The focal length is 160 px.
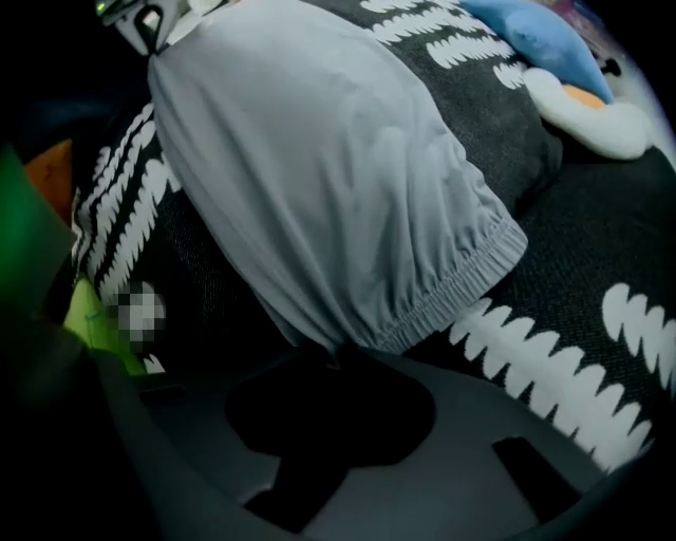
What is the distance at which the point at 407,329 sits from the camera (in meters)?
0.105

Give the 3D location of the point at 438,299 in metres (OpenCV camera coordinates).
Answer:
(0.077, 0.023, 0.108)

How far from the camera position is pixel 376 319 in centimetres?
10.5

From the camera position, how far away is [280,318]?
0.328ft

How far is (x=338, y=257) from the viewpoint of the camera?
103 millimetres

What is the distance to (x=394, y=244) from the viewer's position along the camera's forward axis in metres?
0.108

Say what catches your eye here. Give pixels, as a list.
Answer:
- elastic waistband (465, 280)
- shorts (317, 180)

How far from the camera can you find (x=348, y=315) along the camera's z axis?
10.4 cm

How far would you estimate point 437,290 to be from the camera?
4.29 inches

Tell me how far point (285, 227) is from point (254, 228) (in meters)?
0.021

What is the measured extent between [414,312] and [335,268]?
6.5cm

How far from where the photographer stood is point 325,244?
10.3 centimetres

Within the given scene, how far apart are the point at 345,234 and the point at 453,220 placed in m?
0.093

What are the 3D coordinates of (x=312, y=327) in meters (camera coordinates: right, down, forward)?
(-0.016, 0.038, 0.100)

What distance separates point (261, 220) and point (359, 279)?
0.244ft
